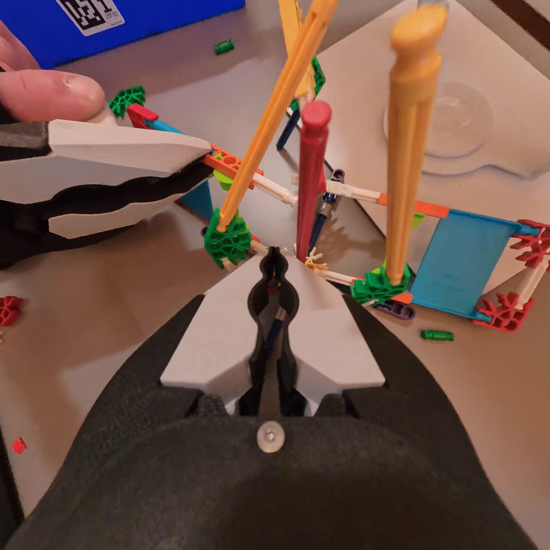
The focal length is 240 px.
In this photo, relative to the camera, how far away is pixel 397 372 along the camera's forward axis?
0.067m

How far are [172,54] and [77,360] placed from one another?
27.9 cm

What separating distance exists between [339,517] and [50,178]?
5.86 inches

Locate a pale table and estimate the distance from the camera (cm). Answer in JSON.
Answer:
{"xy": [84, 311], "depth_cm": 18.3}

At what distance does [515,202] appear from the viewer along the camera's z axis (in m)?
0.163

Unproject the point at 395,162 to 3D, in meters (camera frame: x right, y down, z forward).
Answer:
(0.027, -0.026, 0.053)

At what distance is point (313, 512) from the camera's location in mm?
40

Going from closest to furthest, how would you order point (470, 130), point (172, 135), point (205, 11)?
point (172, 135)
point (470, 130)
point (205, 11)

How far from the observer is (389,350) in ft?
0.241

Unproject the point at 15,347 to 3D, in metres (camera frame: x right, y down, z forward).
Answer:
(-0.201, 0.056, 0.183)

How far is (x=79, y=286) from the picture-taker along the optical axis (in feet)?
0.616

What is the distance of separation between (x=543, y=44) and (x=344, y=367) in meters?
0.307

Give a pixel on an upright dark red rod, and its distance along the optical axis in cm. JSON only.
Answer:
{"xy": [312, 180], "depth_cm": 7.1}

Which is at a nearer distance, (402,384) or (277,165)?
(402,384)

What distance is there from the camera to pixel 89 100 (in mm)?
105

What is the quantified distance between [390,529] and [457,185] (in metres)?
0.202

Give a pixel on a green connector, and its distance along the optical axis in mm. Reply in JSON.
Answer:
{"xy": [228, 240], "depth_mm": 120}

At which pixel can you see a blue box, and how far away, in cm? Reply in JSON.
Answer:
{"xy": [163, 13], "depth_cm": 20.8}

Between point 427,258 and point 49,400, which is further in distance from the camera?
point 49,400

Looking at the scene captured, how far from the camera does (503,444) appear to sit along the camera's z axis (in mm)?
142

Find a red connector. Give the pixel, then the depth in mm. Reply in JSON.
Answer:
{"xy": [6, 309], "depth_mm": 182}

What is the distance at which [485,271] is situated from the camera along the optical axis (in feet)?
0.434

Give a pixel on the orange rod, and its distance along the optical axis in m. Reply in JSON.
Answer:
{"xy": [228, 164], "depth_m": 0.129}
